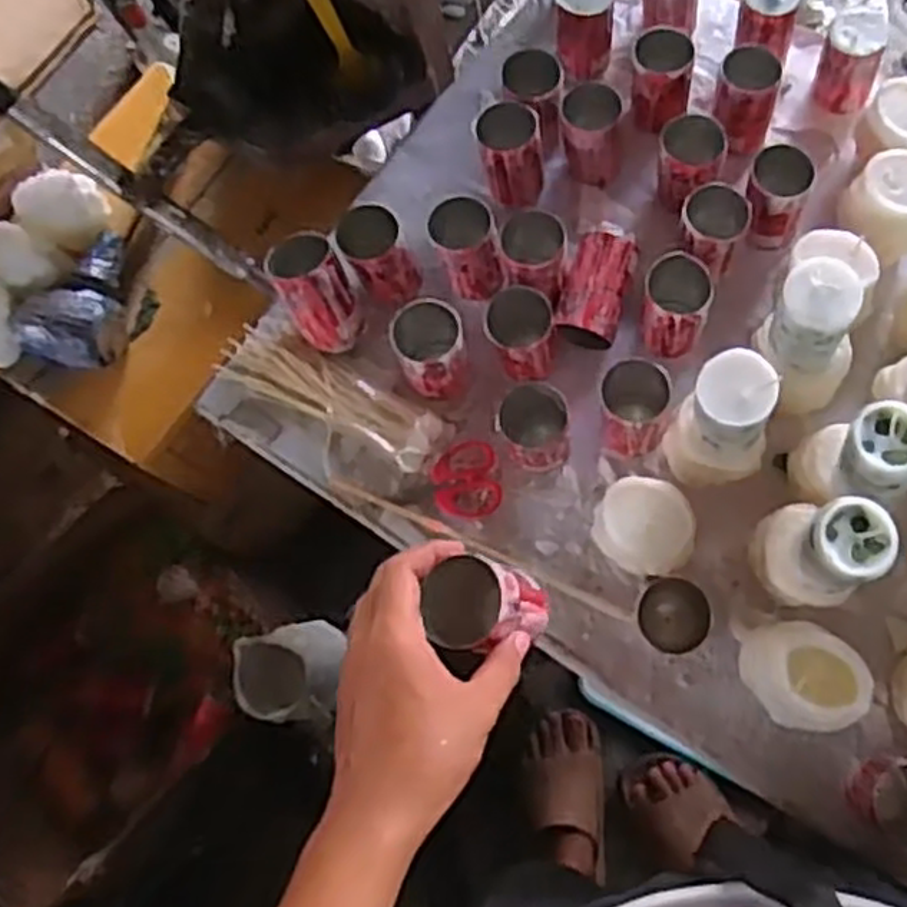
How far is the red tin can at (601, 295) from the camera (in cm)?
77.3
